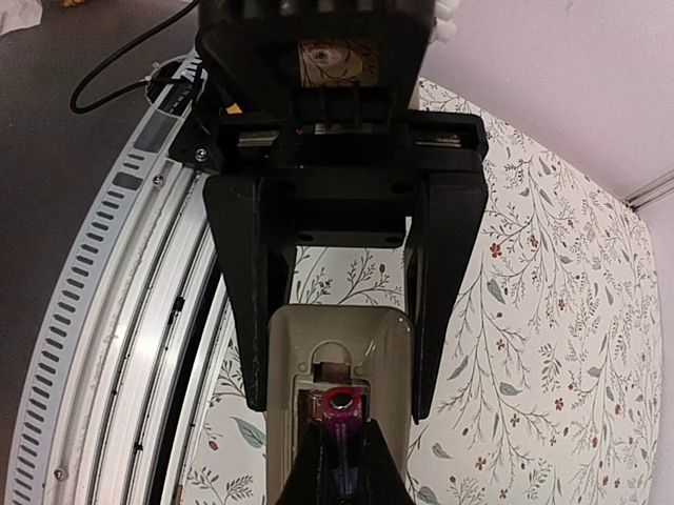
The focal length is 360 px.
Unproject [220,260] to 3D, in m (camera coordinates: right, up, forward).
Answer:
(-0.037, -0.003, 0.109)

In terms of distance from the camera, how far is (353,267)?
330 millimetres

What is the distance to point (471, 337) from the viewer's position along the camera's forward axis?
342 mm

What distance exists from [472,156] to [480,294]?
28.9 centimetres

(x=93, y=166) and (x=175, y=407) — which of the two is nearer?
(x=175, y=407)

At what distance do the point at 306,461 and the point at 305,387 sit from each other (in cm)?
3.5

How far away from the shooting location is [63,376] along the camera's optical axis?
0.721 feet

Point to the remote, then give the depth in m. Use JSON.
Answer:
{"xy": [337, 337], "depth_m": 0.106}

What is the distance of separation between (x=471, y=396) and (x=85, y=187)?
16.66 inches

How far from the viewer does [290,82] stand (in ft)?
0.218

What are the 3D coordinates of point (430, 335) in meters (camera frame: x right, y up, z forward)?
(0.027, -0.025, 0.103)

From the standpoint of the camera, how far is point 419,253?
0.109 m

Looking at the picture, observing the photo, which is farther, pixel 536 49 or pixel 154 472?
pixel 536 49

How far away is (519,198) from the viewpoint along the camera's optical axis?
1.432 ft

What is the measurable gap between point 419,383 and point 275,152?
8.7 centimetres

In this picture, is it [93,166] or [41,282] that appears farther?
[93,166]

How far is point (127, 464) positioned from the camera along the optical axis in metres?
0.215

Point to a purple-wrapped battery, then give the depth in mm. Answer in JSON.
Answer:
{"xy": [343, 406], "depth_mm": 81}

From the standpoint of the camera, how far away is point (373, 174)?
111mm
